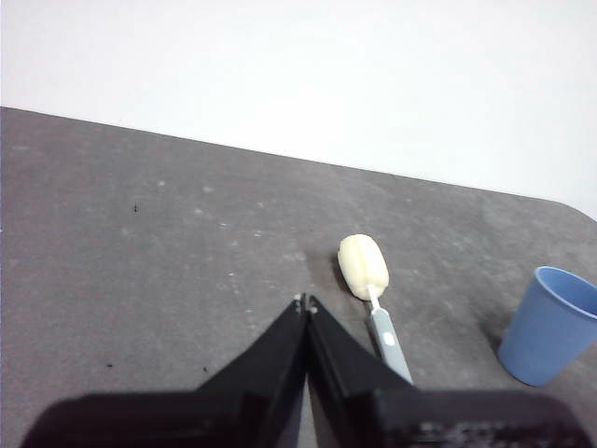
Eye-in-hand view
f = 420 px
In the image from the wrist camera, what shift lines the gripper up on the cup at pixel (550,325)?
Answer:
23.9 cm right; 16.5 cm down
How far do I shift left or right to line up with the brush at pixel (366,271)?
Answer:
6.9 cm right
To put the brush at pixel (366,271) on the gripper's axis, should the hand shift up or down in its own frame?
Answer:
down
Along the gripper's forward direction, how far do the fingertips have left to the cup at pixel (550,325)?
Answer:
24.0 cm
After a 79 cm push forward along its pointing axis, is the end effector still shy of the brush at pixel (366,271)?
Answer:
nope
